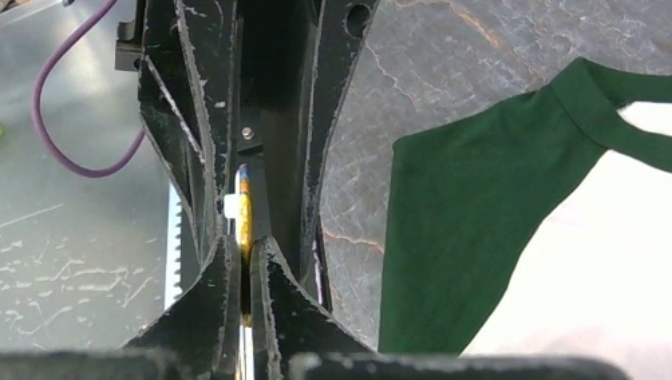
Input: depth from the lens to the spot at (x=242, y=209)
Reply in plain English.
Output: The camera is 0.144 metres from the spot at (x=242, y=209).
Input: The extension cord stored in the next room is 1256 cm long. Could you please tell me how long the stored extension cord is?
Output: The stored extension cord is 1256 cm long.
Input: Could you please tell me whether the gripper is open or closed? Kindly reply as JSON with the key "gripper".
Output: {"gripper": "closed"}
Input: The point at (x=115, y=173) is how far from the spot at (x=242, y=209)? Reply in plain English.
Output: 0.435 metres
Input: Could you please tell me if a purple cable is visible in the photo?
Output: Yes, a purple cable is visible on the left side of the photo.
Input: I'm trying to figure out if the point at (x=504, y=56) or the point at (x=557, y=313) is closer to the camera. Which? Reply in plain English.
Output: It's the point at (x=557, y=313).
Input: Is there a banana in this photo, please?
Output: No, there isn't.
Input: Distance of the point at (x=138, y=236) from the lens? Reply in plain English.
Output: The camera is 0.488 metres from the point at (x=138, y=236).
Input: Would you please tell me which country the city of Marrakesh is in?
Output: Marrakesh is in Morocco.
